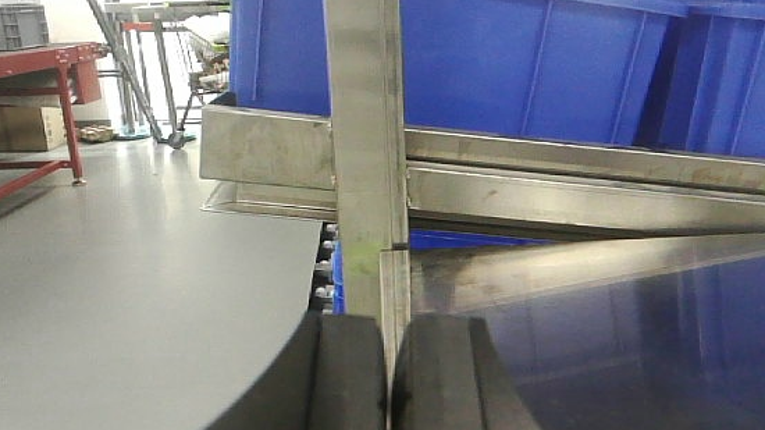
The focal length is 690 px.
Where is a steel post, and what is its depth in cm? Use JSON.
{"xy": [362, 117], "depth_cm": 57.6}
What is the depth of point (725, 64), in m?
0.665
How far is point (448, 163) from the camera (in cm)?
64.5
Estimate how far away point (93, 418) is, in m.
1.531
